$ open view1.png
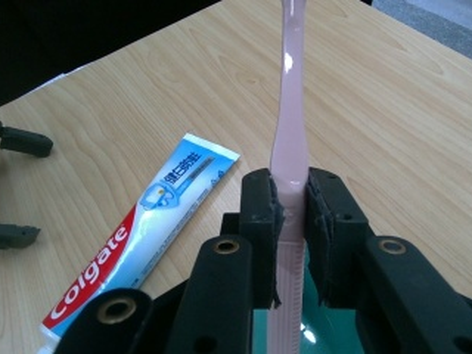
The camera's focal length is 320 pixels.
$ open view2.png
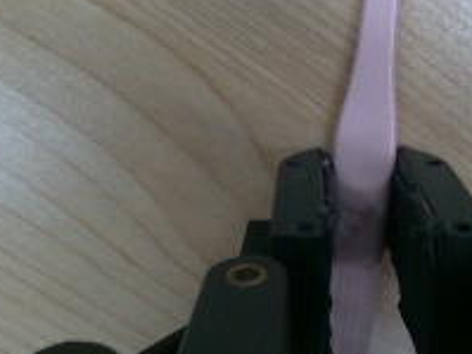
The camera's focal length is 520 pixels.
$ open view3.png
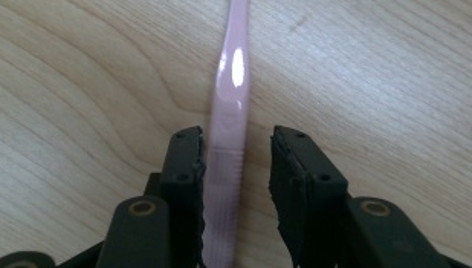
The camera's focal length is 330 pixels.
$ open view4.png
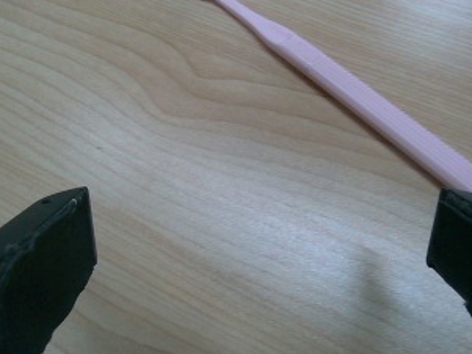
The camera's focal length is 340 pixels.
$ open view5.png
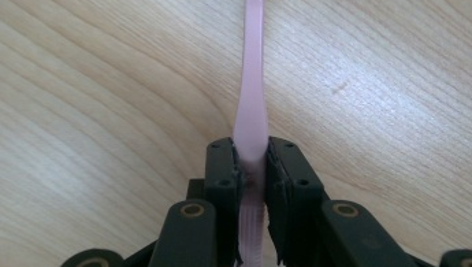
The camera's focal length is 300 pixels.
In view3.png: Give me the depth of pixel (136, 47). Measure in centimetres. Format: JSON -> {"value_cm": 12.0}
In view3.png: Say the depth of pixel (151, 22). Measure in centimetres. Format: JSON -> {"value_cm": 11.9}
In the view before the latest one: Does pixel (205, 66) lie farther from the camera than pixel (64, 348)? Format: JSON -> {"value": true}
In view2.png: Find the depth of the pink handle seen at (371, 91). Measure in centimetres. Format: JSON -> {"value_cm": 9.5}
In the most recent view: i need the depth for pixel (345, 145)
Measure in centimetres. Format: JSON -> {"value_cm": 13.6}
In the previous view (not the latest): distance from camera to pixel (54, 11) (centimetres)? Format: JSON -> {"value_cm": 19.1}
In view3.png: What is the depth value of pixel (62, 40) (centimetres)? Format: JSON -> {"value_cm": 12.0}
